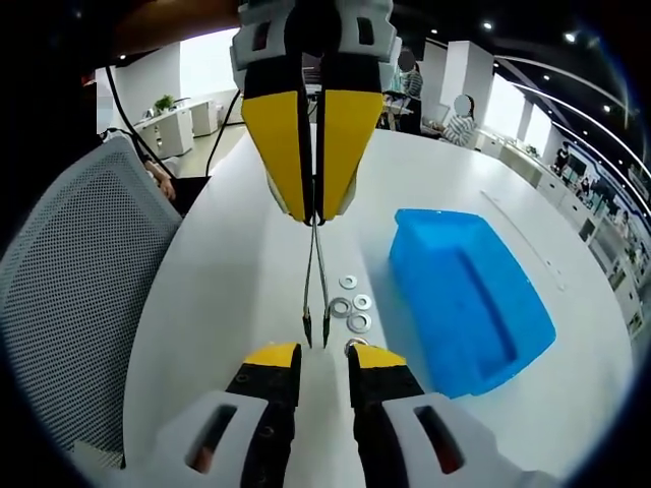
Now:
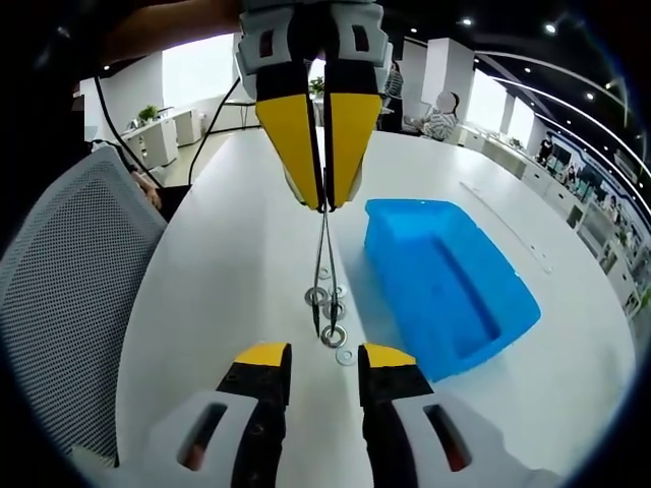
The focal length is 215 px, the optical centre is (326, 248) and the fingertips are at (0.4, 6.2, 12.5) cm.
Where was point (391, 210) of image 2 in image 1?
[420, 221]
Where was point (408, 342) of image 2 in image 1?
[431, 359]
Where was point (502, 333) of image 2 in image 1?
[520, 354]
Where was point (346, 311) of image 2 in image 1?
[370, 324]
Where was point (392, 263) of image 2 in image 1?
[421, 279]
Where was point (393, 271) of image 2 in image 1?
[422, 288]
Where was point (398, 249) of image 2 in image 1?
[425, 262]
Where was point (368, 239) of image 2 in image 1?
[394, 250]
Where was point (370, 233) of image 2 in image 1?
[397, 243]
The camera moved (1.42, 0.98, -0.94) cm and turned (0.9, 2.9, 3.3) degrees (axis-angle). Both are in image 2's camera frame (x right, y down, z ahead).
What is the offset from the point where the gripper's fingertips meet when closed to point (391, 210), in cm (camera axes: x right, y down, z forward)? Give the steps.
Match in image 1: (420, 221)
Lens distortion: too large to triangulate
Depth by eye ~ 21.1 cm
Right of the camera ~ 6.6 cm
Down from the camera ~ -3.8 cm
From the fingertips = (right, down, depth) - fingertips = (6.6, -3.8, 21.1) - (0.4, 6.2, 12.5) = (6.2, -10.0, 8.6) cm
Between the fingers? no
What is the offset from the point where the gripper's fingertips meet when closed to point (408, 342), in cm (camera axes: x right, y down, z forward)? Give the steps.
Match in image 1: (431, 359)
Lens distortion: too large to triangulate
Depth by eye ~ 14.2 cm
Right of the camera ~ 6.1 cm
Down from the camera ~ 7.0 cm
From the fingertips = (right, down, depth) - fingertips = (6.1, 7.0, 14.2) - (0.4, 6.2, 12.5) = (5.7, 0.8, 1.7) cm
Between the fingers? no
